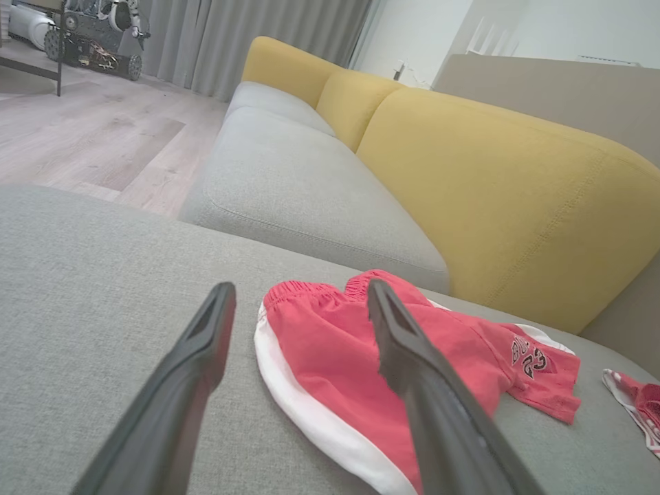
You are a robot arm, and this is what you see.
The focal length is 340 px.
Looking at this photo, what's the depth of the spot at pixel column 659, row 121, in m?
0.798 m

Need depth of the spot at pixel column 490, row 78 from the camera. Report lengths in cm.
139.2 cm

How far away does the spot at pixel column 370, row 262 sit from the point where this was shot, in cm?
64.1 cm

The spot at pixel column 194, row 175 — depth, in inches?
57.8 in

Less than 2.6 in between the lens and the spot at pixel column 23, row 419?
no

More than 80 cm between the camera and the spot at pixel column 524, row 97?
yes

